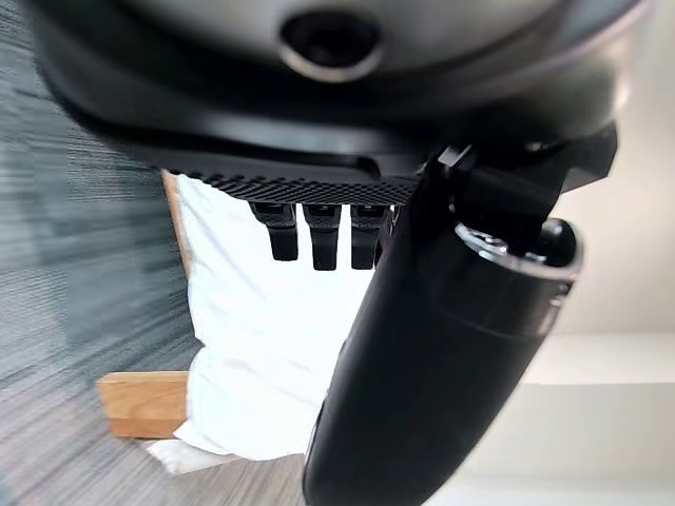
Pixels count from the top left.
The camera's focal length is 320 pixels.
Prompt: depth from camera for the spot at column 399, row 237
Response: 0.067 meters.

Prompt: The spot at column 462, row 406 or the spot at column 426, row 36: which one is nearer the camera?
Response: The spot at column 426, row 36.

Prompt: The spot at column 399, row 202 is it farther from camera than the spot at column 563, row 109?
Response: Yes.

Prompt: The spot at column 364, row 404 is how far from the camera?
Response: 0.076 meters.

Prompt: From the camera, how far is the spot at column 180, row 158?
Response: 0.062 meters.

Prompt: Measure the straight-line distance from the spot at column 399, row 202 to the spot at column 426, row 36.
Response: 0.048 meters.

